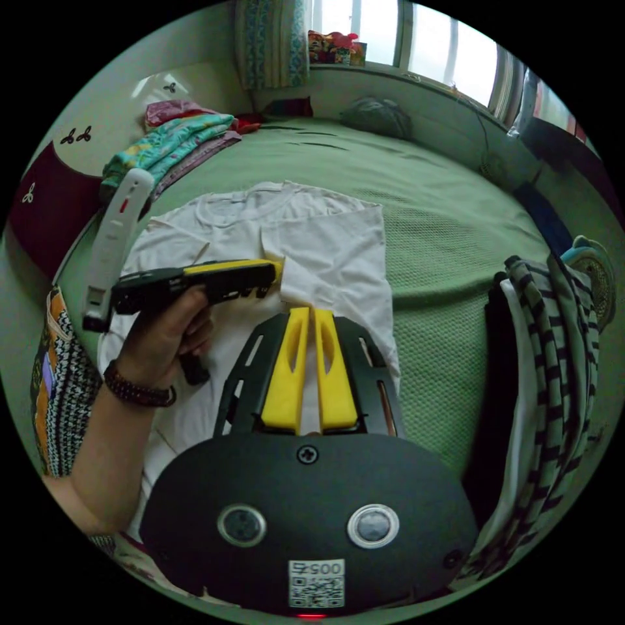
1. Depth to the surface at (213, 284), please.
14.4 cm
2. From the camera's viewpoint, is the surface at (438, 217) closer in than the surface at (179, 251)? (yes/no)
no
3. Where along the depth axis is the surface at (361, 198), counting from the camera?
31.5 cm
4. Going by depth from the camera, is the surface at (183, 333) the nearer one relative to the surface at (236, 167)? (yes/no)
yes
